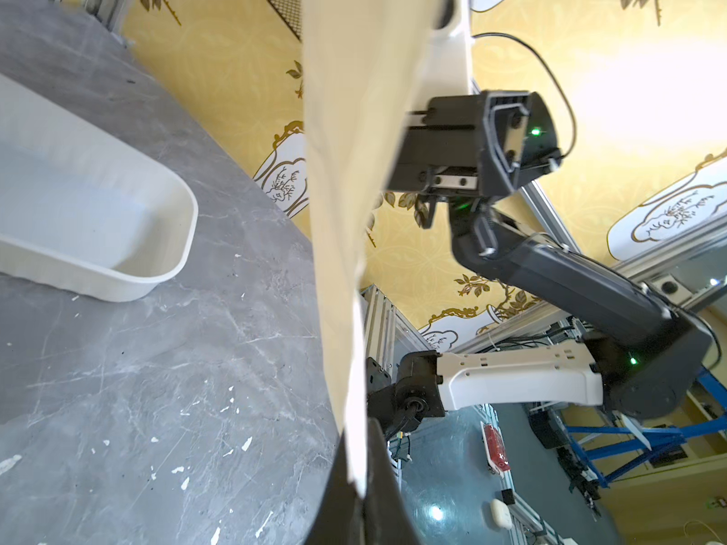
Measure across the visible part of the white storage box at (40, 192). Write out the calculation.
Real size ≈ 16.7 cm
Opposite edges: (17, 275), (64, 109)
Size in pixels = sqrt((64 - 17)^2 + (275 - 109)^2) = 173 px
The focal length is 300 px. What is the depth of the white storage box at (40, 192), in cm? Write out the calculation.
Depth = focal length * real size / size in pixels = 300 * 16.7 / 173 = 29.0 cm
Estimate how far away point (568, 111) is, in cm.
53.6
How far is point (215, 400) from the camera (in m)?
0.342
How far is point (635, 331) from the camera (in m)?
0.320
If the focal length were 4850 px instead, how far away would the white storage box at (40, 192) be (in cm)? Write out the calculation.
Depth = focal length * real size / size in pixels = 4850 * 16.7 / 173 = 468.2 cm
